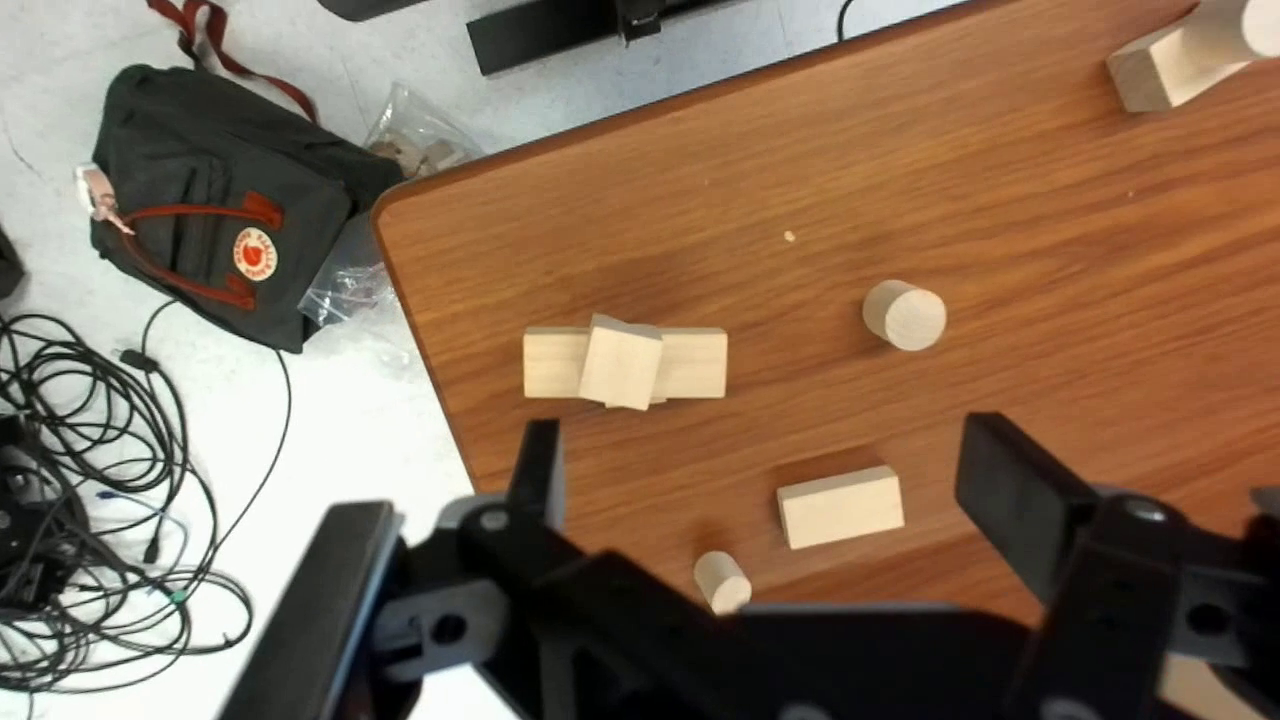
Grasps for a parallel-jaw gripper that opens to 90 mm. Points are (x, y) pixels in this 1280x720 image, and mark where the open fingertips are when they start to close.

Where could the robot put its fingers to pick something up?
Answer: [[863, 350], [919, 263]]

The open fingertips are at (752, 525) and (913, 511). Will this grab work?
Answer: Yes

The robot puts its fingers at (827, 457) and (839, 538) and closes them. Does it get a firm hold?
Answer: Yes

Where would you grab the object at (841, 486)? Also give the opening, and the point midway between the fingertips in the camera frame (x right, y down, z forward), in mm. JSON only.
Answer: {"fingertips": [[762, 517], [905, 486]], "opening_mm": 79, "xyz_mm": [105, 77, 399]}

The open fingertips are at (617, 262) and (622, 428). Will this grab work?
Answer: Yes

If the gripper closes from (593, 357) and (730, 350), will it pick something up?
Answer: No

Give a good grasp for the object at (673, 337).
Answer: [[611, 407], [633, 290]]

